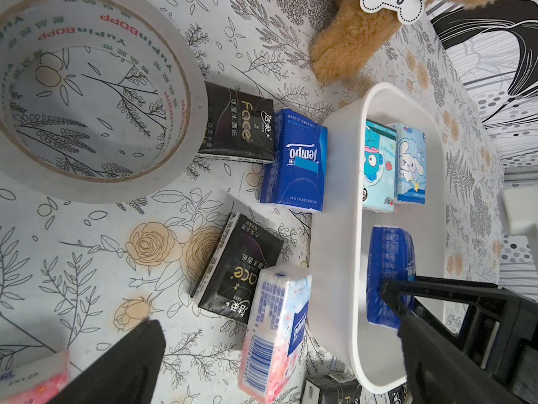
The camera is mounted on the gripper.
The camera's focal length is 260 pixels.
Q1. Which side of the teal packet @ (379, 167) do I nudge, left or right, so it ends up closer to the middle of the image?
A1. right

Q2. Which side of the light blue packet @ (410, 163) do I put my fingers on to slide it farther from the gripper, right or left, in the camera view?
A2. left

